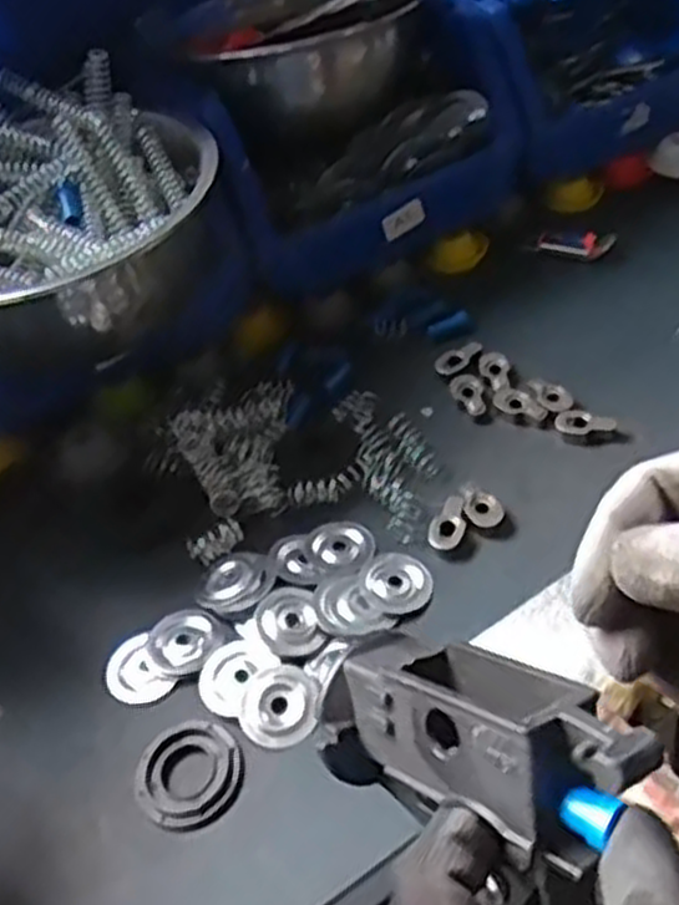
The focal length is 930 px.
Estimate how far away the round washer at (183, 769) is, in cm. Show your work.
Endpoints: (191, 720), (191, 832)
Physical size ≈ 4.8 cm
Size in the image = 832 − 720 = 112 px
Depth = focal length × physical size ÷ size in the image = 930 × 4.8 ÷ 112 = 39.9 cm
